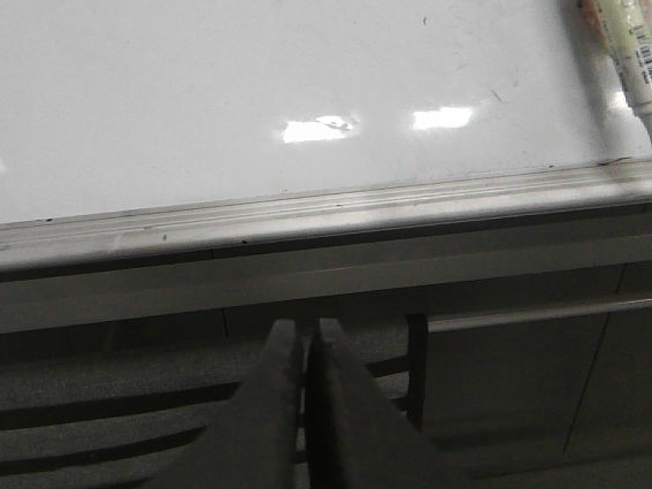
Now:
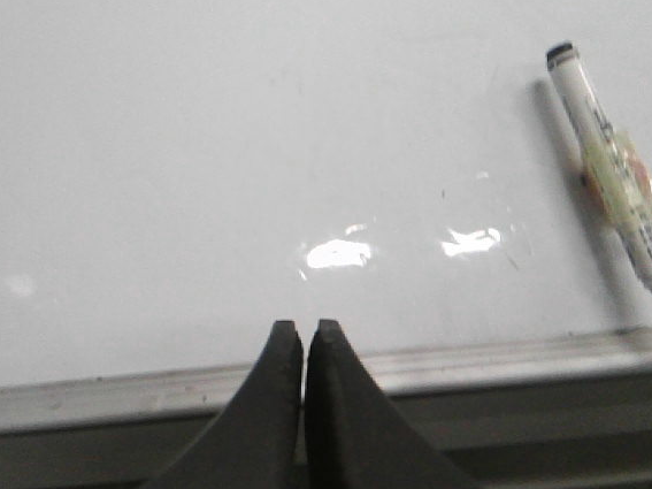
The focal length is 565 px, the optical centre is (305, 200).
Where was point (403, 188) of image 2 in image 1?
[380, 10]
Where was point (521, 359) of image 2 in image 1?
[497, 195]
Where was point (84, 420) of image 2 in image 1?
[36, 261]
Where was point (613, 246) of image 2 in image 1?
[605, 74]
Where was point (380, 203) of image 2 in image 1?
[354, 27]
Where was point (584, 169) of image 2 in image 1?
out of view
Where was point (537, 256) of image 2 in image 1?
[522, 87]
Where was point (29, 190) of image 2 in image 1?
out of view
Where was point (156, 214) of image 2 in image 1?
[100, 39]
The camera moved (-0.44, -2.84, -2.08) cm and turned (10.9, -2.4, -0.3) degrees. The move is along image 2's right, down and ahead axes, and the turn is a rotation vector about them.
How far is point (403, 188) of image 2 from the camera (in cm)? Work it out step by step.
Same point in image 1: (380, 10)
Lens distortion: small
With the camera's turn undone = (380, 10) rotated by (-10.9, 2.4, 0.3) degrees = (401, 123)
Shift in y = 123 - 188 = -65 px
Pixels from centre = 123 - 200 = -77 px
Depth = (focal length * move down - pixels from centre * move ahead) / shift = (565 * (-2.84) - (-77) * (-2.08)) / (-65) = (-1604.6 - 160.16) / (-65) = -1764.76 / (-65) = 27.2 cm
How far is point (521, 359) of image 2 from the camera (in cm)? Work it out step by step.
Same point in image 1: (497, 195)
Lens distortion: small
With the camera's turn undone = (497, 195) rotated by (-10.9, 2.4, 0.3) degrees = (527, 306)
Shift in y = 306 - 359 = -53 px
Pixels from centre = 306 - 200 = 106 px
Depth = (focal length * move down - pixels from centre * move ahead) / shift = (565 * (-2.84) - 106 * (-2.08)) / (-53) = (-1604.6 - (-220.48)) / (-53) = -1384.12 / (-53) = 26.1 cm
